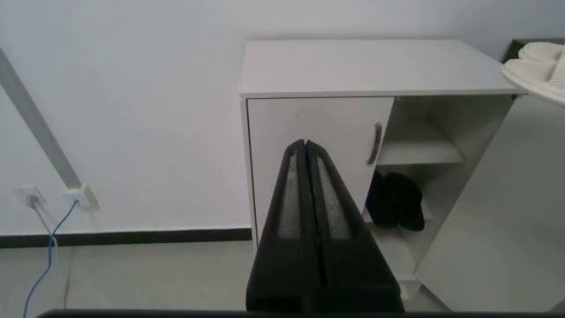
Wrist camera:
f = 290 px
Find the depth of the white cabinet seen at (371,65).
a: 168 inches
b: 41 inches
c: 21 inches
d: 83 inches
c: 21 inches
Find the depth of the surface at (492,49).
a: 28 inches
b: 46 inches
a: 28 inches
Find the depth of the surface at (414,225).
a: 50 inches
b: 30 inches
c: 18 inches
b: 30 inches
